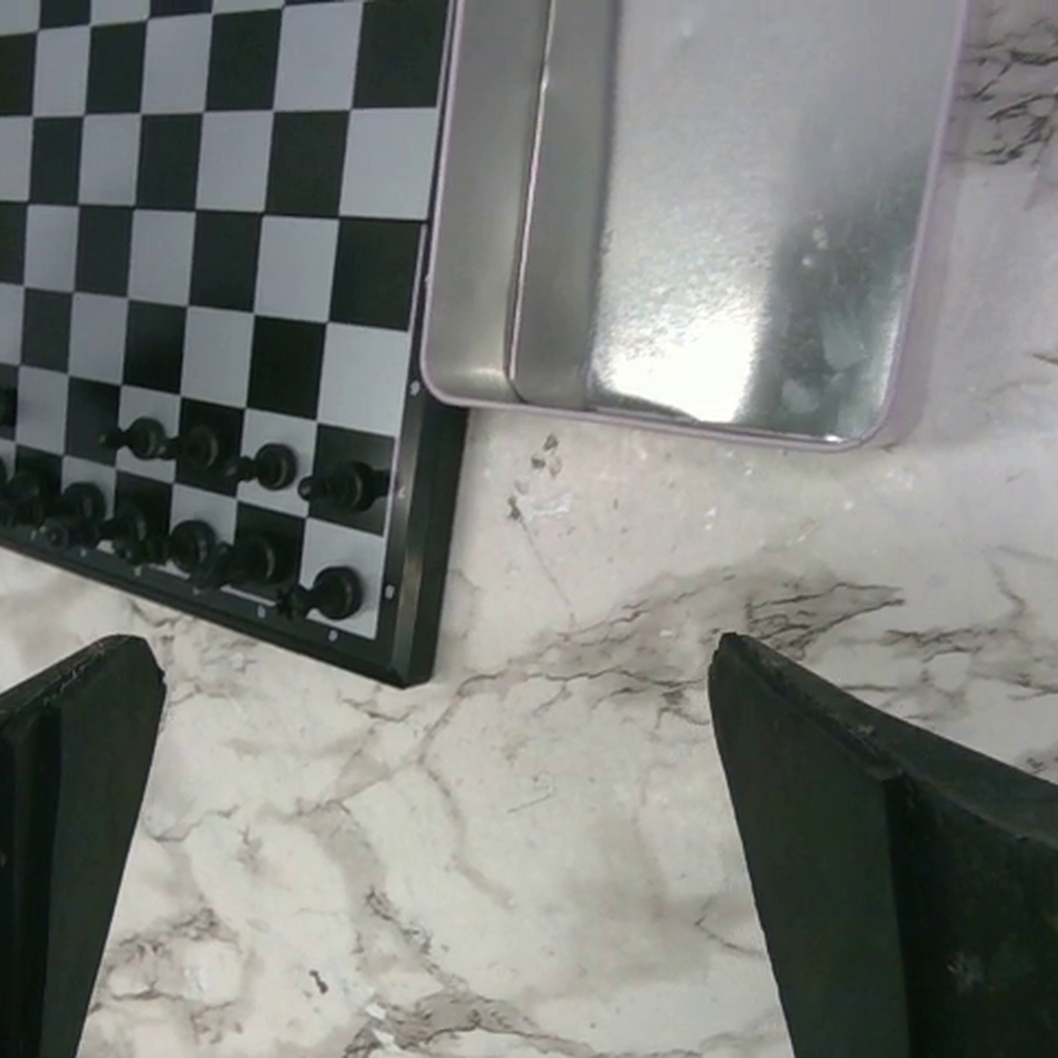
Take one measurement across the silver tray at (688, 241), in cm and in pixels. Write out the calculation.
Real size ≈ 12.2 cm
Opposite edges: (442, 179), (942, 229)
Size in pixels = √((942 − 442)² + (229 − 179)²) = 502 px
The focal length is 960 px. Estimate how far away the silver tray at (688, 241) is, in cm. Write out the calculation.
Distance from the camera = focal length × real size / size in pixels = 960 × 12.2 / 502 = 23.3 cm
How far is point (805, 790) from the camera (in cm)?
10.7
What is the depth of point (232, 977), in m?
0.378
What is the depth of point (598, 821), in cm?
28.8
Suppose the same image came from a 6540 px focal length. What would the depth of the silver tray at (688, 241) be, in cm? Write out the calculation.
Distance from the camera = focal length × real size / size in pixels = 6540 × 12.2 / 502 = 158.9 cm
